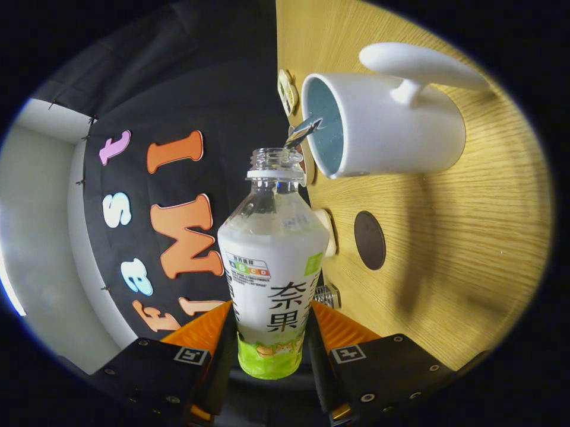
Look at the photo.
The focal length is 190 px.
Input: Between the surface at 232,206 and the surface at 239,333, what's the distance? Use centimetres. No need to be exact.
Output: My estimate is 63 centimeters.
Input: What distance is the surface at 186,279 from the camera at? Use centimetres. No need to be exact.
Output: Maybe 71 centimeters.
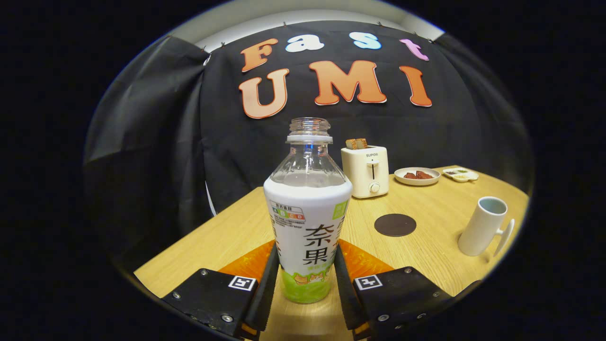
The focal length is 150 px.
Input: Between the surface at 352,228 and the surface at 385,109, what's the distance? Use centimetres. No need to be exact.
Output: My estimate is 63 centimeters.
Input: What distance is the cream toaster seen at 366,170 from the camera at? Use centimetres. No need to be exact.
Output: Maybe 39 centimeters.
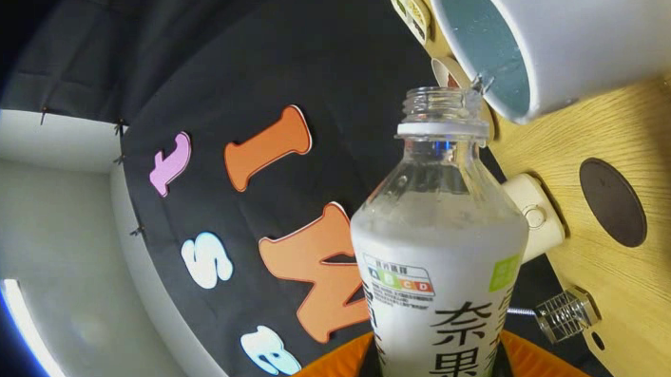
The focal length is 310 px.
Input: Between the small cream cylinder seen at 535,215 and the dark round coaster seen at 612,201, what's the distance? Use centimetres. No need to be exact.
Output: My estimate is 14 centimeters.
Input: What distance is the small cream cylinder seen at 535,215 from the camera at? Use centimetres. No need to be exact.
Output: Maybe 33 centimeters.
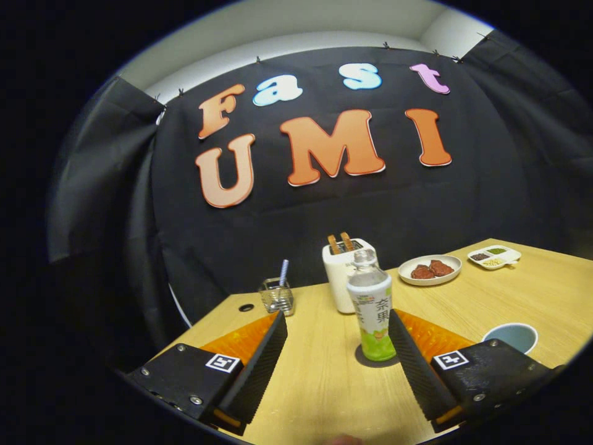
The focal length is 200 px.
Input: Between the small juice bottle seen at 372,313 and the dark round coaster seen at 369,363, what's the distance? Use centimetres. No need to be exact.
Output: My estimate is 12 centimeters.
Input: What distance is the small juice bottle seen at 372,313 from the camera at? Use centimetres. No need to be exact.
Output: Maybe 20 centimeters.
